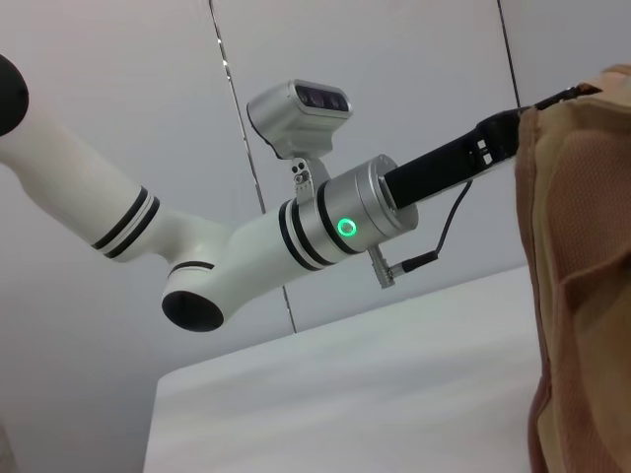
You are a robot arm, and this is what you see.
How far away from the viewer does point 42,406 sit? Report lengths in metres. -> Point 42,406 sits about 0.772 metres away.
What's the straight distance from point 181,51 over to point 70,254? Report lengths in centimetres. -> About 29.7 centimetres.
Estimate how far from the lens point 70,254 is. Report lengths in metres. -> Approximately 0.764 metres.
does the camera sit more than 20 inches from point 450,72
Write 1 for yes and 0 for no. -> 1
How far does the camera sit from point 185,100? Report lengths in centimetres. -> 78.3 centimetres from the camera.
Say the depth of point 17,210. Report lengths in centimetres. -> Approximately 74.8 centimetres.
